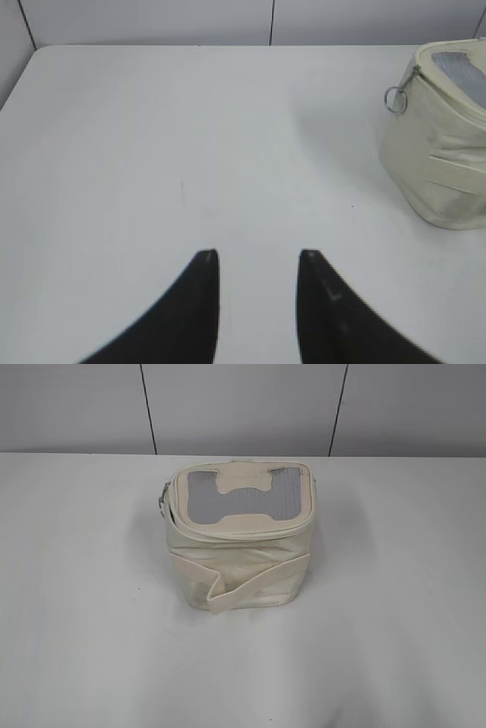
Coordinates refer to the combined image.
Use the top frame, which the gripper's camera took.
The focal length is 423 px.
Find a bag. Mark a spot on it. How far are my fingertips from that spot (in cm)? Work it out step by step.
Where the fingertips would meet: at (258, 287), depth ≈ 12.0 cm
Bag: at (457, 142), depth ≈ 38.0 cm
Forward = object depth − fingertip depth = 38.0 − 12.0 = 26.0 cm
Right of the fingertips ≈ 18.2 cm
Down from the fingertips ≈ -5.3 cm
Distance = √(forward² + right² + down²) = √(26.0² + 18.2² + (-5.3)²) = 32.2 cm
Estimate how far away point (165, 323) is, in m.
0.080
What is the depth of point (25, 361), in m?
0.336
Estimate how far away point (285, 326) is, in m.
0.365
